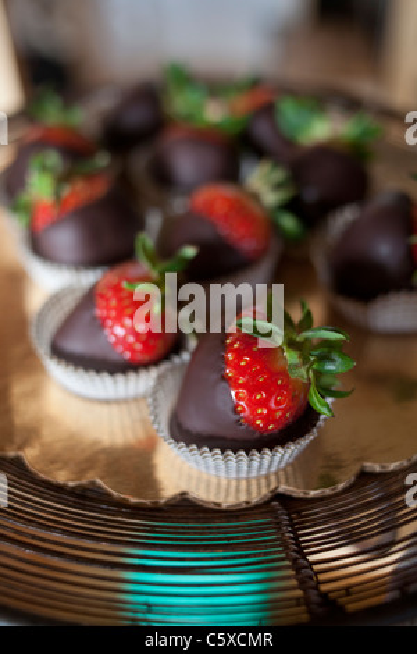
Query: What is the longest measurement of the green strawberry calyx at (307, 354) in cm? Format: JSON
Result: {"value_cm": 3.2}
Query: Looking at this photo, what's the depth of the pleated paper liner at (216, 455) in cm? Format: JSON
Result: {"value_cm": 26.0}
Query: the chocolate covered strawberry at (260, 383) how wide
Give it in cm. Format: JSON
Result: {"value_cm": 3.2}
Query: Edge to edge, how wide is the pleated paper liner at (216, 455) in cm? Format: JSON
Result: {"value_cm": 3.9}
